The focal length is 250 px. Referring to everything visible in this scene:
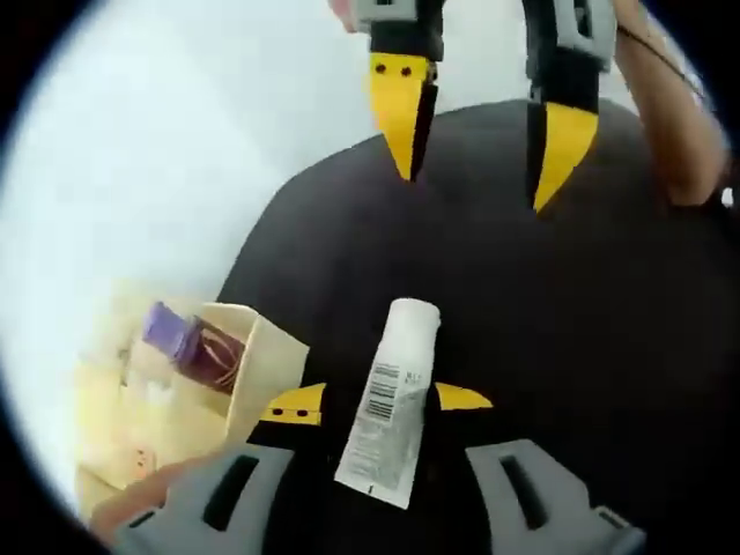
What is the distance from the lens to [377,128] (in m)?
0.373

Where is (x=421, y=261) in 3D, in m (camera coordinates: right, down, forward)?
(0.034, -0.012, 0.177)

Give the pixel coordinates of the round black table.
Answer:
(601, 347)

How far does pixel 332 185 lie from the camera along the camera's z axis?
33.3 cm

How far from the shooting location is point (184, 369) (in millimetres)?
107

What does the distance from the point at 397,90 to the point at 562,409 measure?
155 mm

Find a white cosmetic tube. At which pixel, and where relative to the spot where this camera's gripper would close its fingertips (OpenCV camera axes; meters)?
(387, 405), offset (0.009, 0.011, -0.017)

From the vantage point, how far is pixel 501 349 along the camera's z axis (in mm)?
115

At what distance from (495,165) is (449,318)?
6.46 inches

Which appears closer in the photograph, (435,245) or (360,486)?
(360,486)

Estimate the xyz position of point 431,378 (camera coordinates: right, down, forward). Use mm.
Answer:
(32, 56, 125)

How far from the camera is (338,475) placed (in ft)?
0.353

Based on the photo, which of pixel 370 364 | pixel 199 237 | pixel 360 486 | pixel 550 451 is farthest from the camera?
pixel 199 237

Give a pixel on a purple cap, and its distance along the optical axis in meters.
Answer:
[191, 347], 0.111 meters

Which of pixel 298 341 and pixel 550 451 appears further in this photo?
pixel 298 341

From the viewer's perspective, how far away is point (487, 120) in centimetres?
26.1

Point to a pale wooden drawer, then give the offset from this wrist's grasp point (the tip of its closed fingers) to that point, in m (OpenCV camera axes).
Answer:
(272, 359), offset (-0.063, 0.002, 0.018)

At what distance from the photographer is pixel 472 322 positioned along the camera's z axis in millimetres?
133

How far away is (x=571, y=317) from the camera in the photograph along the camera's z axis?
0.334ft

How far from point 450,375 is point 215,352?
140mm

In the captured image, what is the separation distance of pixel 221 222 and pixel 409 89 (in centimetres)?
37.3
